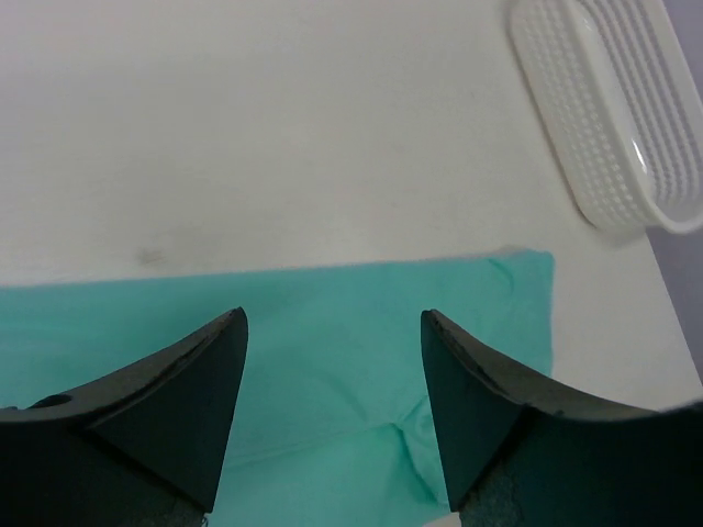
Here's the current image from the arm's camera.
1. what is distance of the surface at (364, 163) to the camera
0.376 meters
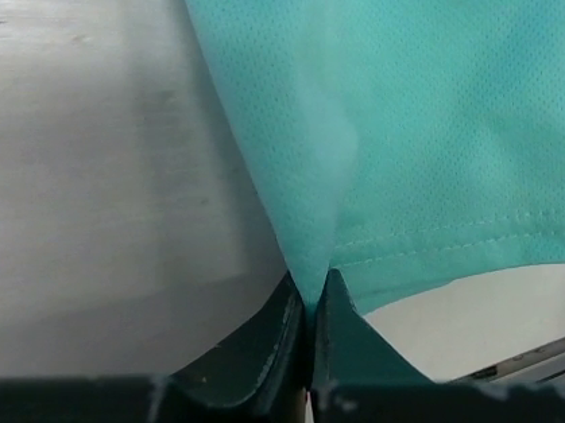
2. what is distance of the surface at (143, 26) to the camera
0.120 meters
